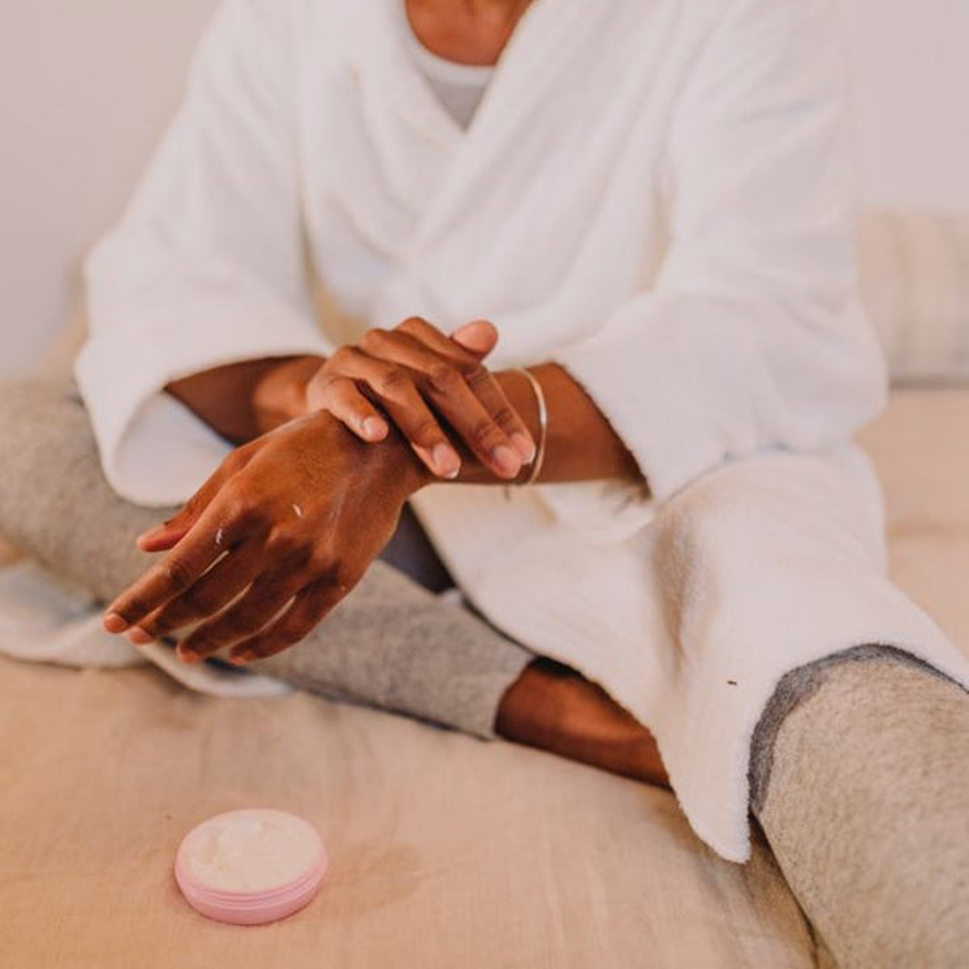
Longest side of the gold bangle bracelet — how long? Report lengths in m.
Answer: 0.060
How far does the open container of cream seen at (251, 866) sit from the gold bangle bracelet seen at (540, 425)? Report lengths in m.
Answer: 0.299
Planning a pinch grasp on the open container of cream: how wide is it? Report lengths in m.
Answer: 0.075
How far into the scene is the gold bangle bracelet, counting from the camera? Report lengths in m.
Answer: 1.189
